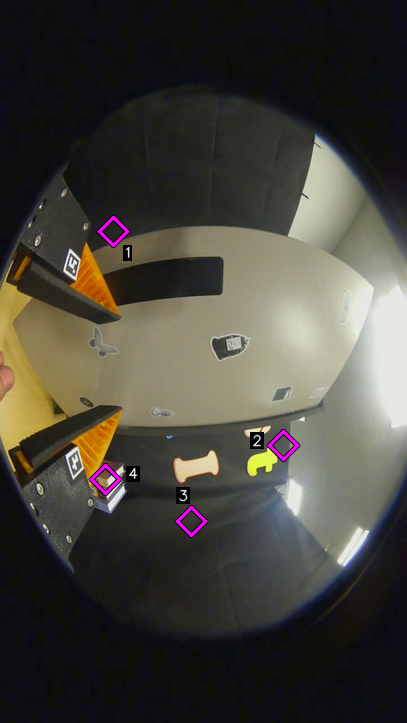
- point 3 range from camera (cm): 75.6
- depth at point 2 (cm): 108.3
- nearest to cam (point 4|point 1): point 4
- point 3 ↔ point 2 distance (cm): 85.4
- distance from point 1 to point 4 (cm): 120.8
